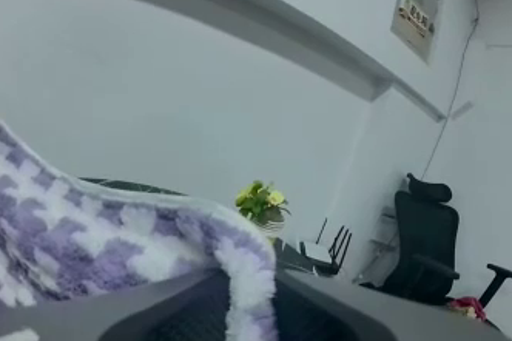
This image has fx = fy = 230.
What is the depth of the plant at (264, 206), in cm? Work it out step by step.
Real size ≈ 9.5 cm
Endpoints: (246, 188), (279, 221)
Apparent size = √((279 − 246)² + (221 − 188)²) = 47 px
Distance = focal length × real size / apparent size = 230 × 9.5 / 47 = 46.5 cm
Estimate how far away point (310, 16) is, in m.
0.830
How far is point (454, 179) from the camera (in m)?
1.290
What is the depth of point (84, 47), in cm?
69.3
